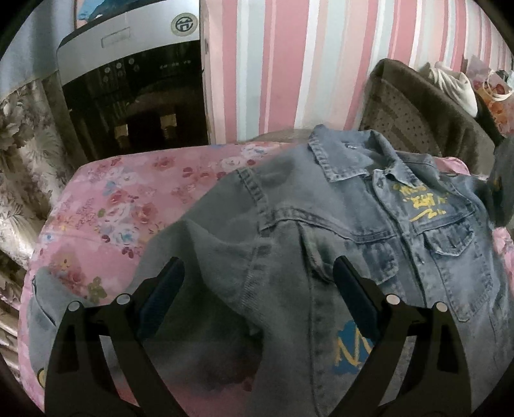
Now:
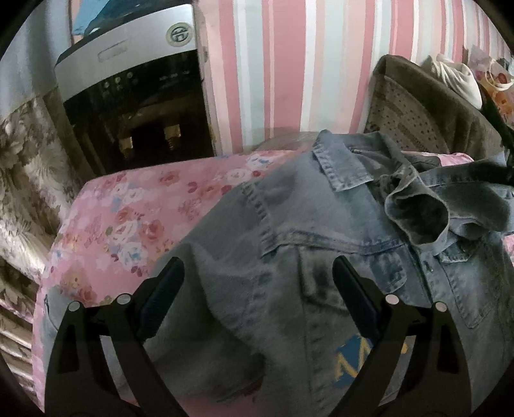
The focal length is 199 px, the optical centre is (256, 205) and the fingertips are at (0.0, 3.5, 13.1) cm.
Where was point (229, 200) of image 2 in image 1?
[225, 183]
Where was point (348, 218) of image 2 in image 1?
[341, 207]
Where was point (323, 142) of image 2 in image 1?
[318, 136]
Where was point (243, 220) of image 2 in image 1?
[239, 201]
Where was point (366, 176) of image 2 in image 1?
[359, 169]
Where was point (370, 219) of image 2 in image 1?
[362, 210]
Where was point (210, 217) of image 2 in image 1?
[205, 200]
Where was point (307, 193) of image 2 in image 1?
[303, 180]
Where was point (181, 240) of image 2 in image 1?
[173, 222]
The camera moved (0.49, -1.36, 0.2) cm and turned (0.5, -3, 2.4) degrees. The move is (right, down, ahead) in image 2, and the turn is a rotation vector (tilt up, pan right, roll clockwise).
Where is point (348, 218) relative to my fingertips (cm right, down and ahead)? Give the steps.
In image 1: (341, 207)
Lens distortion: too large to triangulate
Depth ≈ 19.1 cm
Right of the camera ≈ 9.5 cm
Down from the camera ≈ 1.4 cm
From the fingertips = (right, down, depth) − fingertips = (9.5, 1.4, 19.1) − (0.0, 3.5, 13.1) = (9.5, -2.1, 6.0) cm
Between the fingers? no
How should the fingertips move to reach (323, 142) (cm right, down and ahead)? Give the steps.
In image 1: (318, 136)
Lens distortion: small
Without the rotation = (318, 136) rotated by (-0.5, 3, -2.4) degrees = (326, 134)
Disparity in y = 134 − 142 = -8 px, too small to triangulate
Depth ≈ 26.7 cm
Right of the camera ≈ 9.7 cm
Down from the camera ≈ -9.1 cm
From the fingertips = (right, down, depth) − fingertips = (9.7, -9.1, 26.7) − (0.0, 3.5, 13.1) = (9.7, -12.6, 13.6) cm
Between the fingers? no
